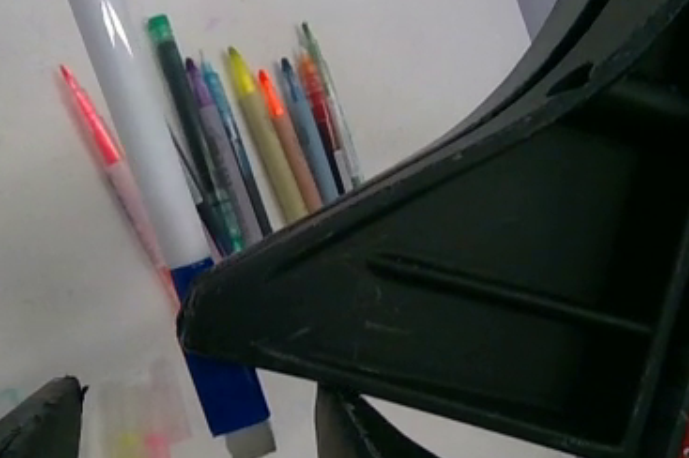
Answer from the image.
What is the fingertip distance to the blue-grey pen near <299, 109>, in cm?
I estimate 27.0 cm.
